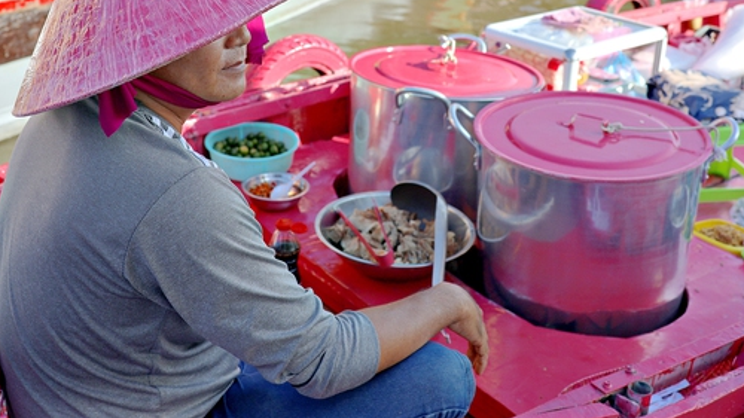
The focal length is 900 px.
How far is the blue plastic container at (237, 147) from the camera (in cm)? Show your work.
Endpoints: (210, 159), (300, 139)
Actual size: about 33.4 cm
Apparent size = sqrt((300 - 210)^2 + (159 - 139)^2) = 92 px
Distance = focal length * actual size / apparent size = 900 * 33.4 / 92 = 326.7 cm
